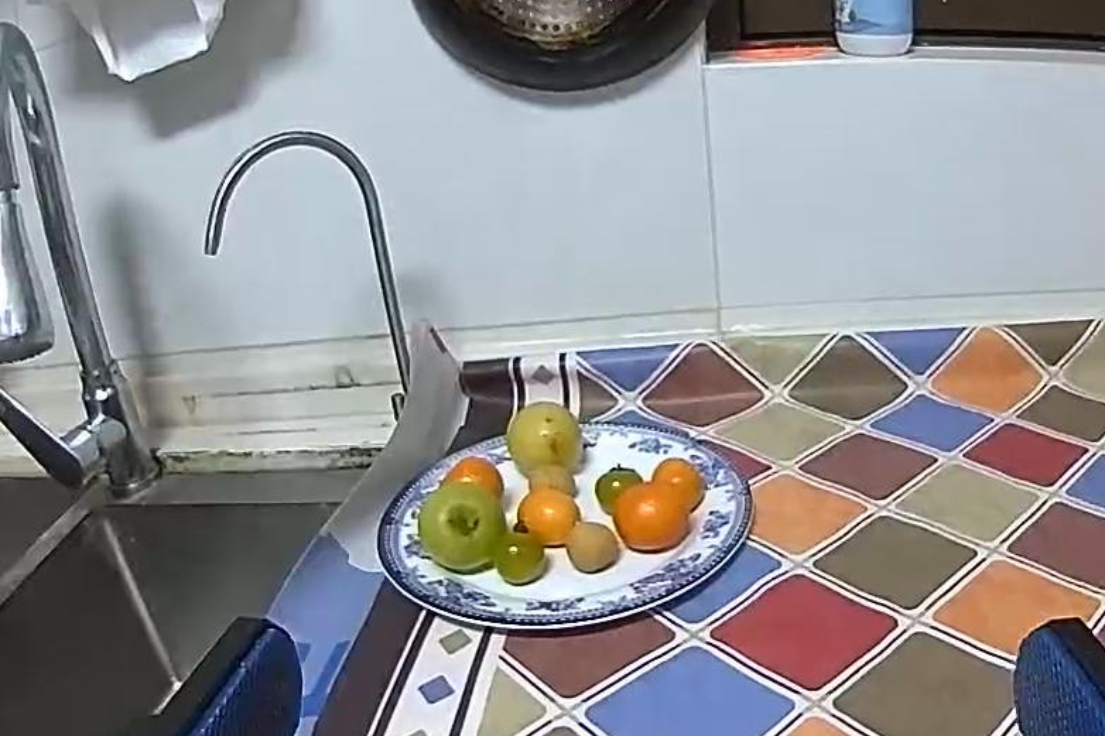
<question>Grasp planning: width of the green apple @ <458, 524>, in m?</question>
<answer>0.047 m.</answer>
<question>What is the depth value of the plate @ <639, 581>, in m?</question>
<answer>0.439 m.</answer>
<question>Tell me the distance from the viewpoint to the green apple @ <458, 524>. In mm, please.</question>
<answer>452 mm.</answer>
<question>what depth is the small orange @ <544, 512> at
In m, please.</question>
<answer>0.474 m.</answer>
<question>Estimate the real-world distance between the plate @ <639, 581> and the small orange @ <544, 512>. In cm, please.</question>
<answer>7.1 cm.</answer>
